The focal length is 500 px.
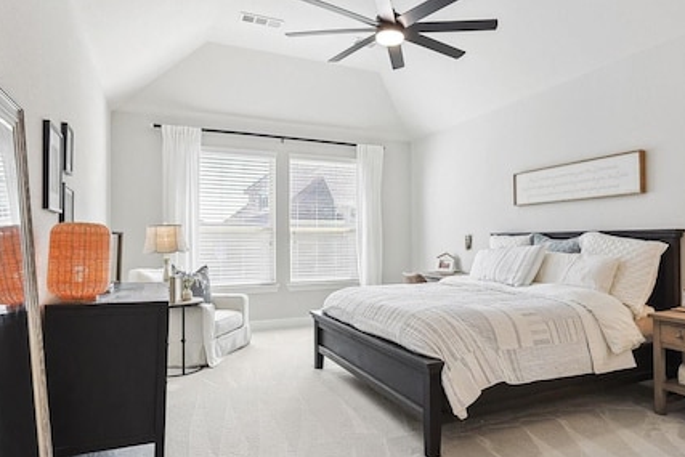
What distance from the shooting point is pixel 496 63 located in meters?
4.86

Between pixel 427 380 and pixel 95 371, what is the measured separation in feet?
5.21

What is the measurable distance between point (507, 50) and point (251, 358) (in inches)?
150

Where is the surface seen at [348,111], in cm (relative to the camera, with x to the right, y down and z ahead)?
(11, -154, 660)

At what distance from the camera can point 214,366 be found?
15.0 feet

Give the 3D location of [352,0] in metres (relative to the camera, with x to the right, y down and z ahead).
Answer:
(0.11, -2.06, 4.55)

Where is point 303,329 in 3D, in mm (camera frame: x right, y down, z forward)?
(-455, 1270, 6308)

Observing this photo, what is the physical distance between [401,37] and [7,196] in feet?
8.27

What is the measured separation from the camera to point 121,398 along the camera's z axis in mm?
2410

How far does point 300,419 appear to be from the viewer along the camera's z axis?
10.5 ft

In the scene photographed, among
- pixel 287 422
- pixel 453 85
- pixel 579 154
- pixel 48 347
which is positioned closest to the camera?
pixel 48 347

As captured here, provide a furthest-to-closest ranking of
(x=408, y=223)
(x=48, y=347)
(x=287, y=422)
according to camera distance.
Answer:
(x=408, y=223) → (x=287, y=422) → (x=48, y=347)

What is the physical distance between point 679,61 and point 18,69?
4.04 m

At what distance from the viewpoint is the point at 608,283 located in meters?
3.47

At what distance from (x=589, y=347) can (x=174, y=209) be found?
4.62m

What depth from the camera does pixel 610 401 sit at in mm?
3316

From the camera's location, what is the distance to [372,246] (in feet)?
22.5

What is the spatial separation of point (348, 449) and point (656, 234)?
2.77 meters

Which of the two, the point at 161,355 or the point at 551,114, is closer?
the point at 161,355

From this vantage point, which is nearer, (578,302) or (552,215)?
(578,302)

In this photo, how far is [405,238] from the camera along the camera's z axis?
7.20 m

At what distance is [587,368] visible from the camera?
299 cm

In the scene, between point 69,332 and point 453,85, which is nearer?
point 69,332
